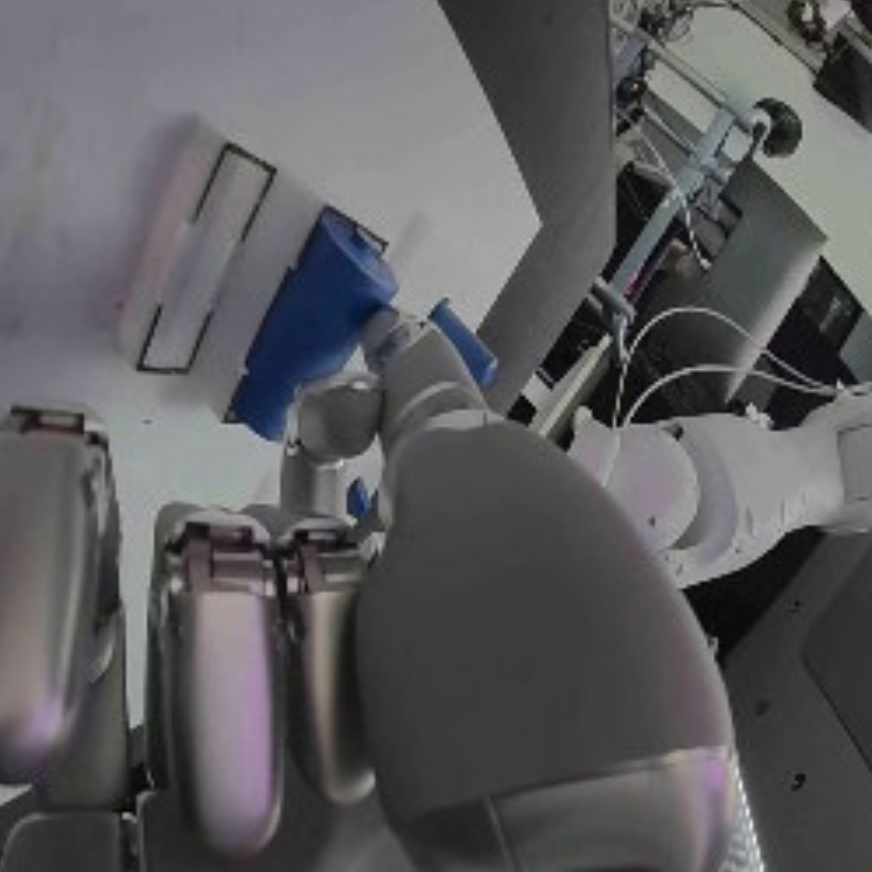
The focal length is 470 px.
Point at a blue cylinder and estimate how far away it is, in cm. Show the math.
Position in the image: (337, 281)
Opposite edges: (269, 306), (347, 353)
Size in the image = √((347 − 269)² + (353 − 306)²) = 91 px
Actual size ≈ 2.6 cm
Depth = focal length × actual size ÷ size in the image = 470 × 2.6 ÷ 91 = 13.4 cm
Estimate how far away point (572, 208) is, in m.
0.367
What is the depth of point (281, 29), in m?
0.099
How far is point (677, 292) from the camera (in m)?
1.283
